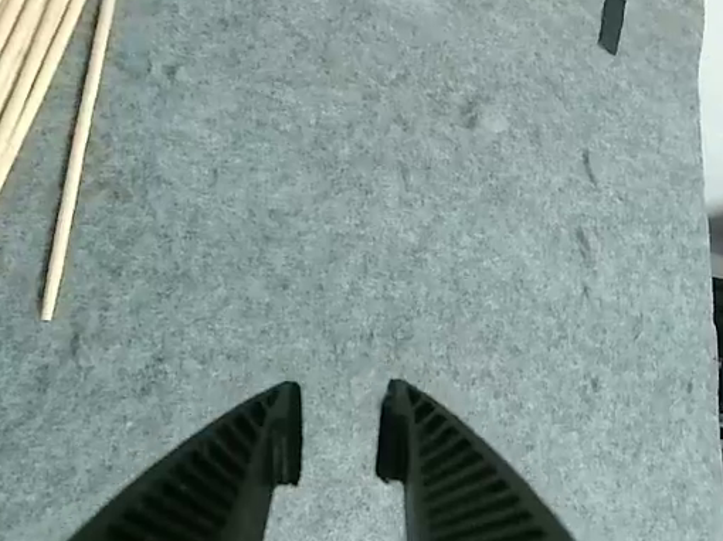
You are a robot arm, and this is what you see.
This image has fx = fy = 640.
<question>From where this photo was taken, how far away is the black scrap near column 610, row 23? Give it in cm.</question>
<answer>It's about 48.4 centimetres away.</answer>
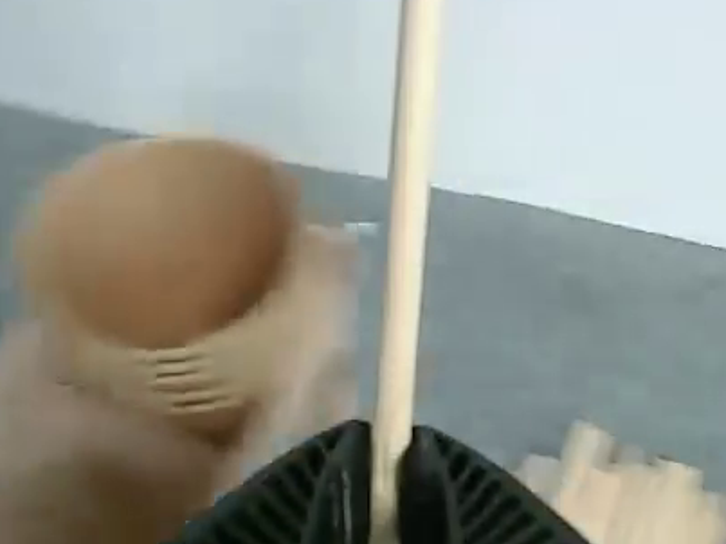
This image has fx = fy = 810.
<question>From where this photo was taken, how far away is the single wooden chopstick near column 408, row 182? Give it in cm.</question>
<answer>It's about 12.2 centimetres away.</answer>
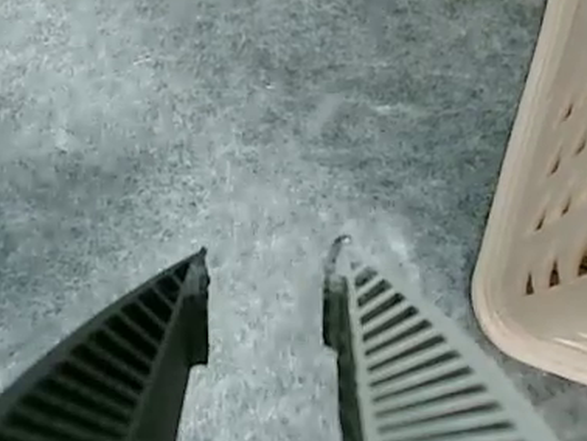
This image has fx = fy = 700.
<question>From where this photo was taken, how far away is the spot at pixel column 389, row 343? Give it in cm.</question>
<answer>It's about 10.6 centimetres away.</answer>
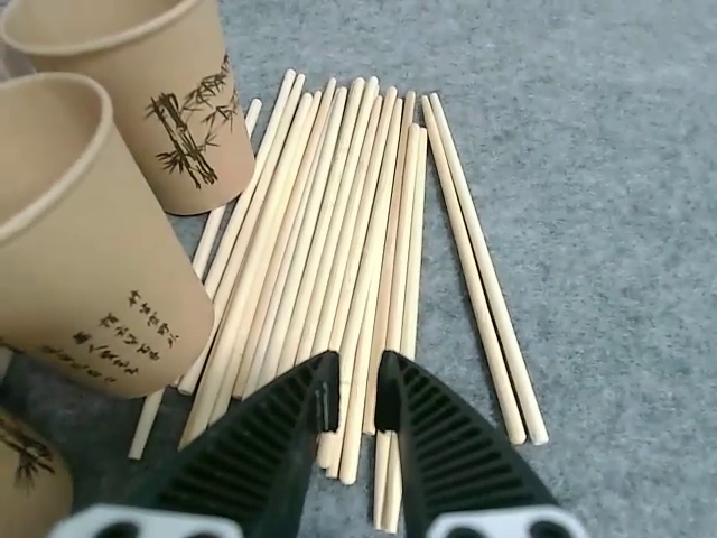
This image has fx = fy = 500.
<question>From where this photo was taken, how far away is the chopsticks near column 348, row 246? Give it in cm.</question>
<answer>It's about 22.2 centimetres away.</answer>
